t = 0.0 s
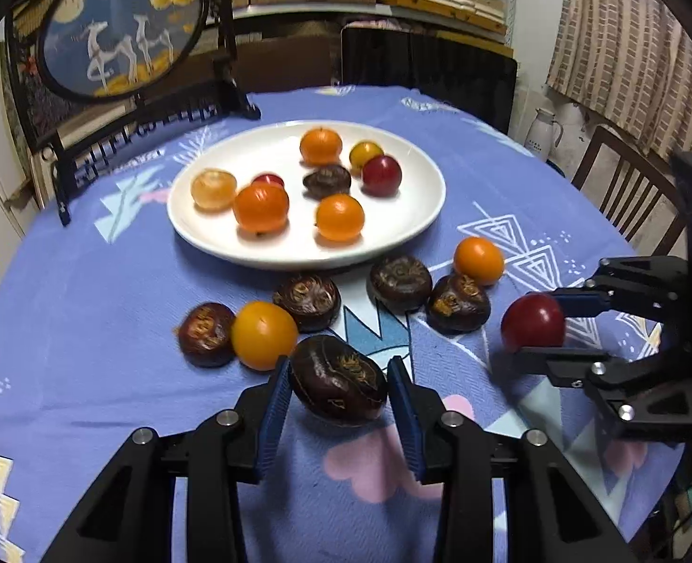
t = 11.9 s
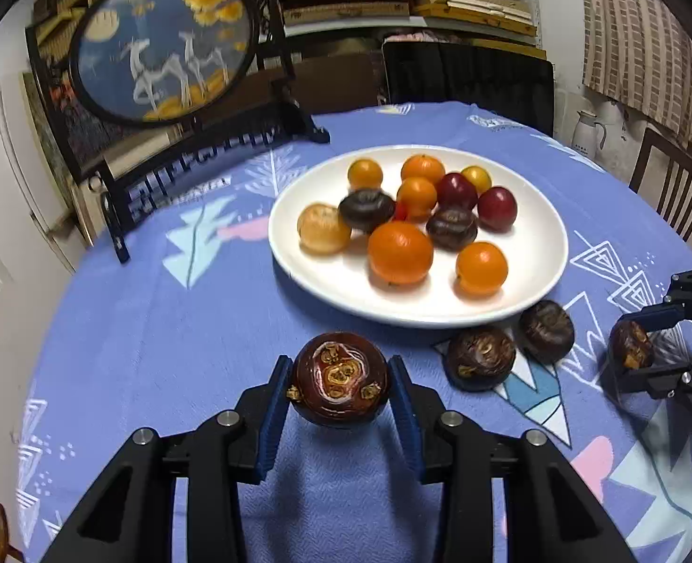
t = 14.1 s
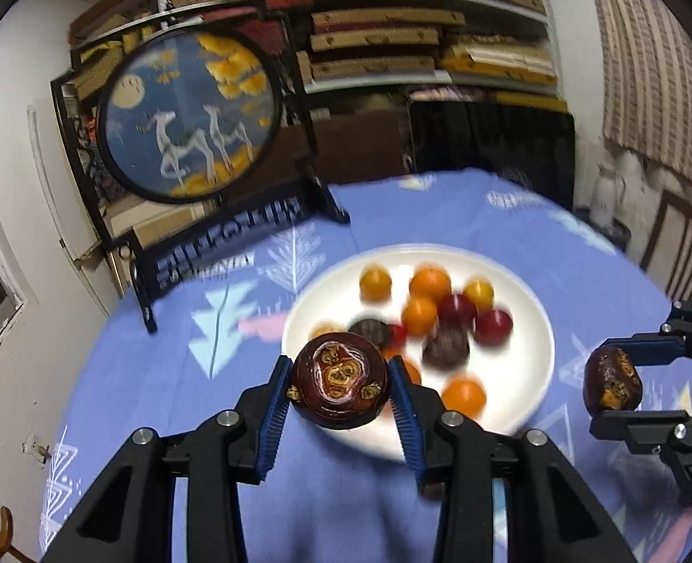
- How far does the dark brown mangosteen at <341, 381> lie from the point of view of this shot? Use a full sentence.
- The range from the camera to the dark brown mangosteen at <341, 381> is 10.3 centimetres.
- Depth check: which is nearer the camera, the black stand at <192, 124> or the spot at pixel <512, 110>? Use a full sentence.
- Of the black stand at <192, 124> and the spot at pixel <512, 110>, the lower depth value goes to the black stand at <192, 124>.
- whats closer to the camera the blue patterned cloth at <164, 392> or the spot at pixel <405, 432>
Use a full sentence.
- In the comparison between the blue patterned cloth at <164, 392> and the spot at pixel <405, 432>, the closer to the camera is the spot at pixel <405, 432>.
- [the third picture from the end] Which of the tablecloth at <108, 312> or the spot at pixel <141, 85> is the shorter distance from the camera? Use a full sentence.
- The tablecloth at <108, 312> and the spot at pixel <141, 85> differ in depth, and the closer of them is the tablecloth at <108, 312>.
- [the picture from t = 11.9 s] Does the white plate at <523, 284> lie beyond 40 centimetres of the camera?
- no
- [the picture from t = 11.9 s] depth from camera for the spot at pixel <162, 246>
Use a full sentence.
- The spot at pixel <162, 246> appears at a camera distance of 30.5 centimetres.
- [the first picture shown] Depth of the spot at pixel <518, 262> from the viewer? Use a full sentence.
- The camera's distance to the spot at pixel <518, 262> comes out to 22.7 centimetres.
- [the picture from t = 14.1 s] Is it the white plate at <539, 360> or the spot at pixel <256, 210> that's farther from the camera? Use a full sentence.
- Out of the white plate at <539, 360> and the spot at pixel <256, 210>, the one further from the camera is the spot at pixel <256, 210>.
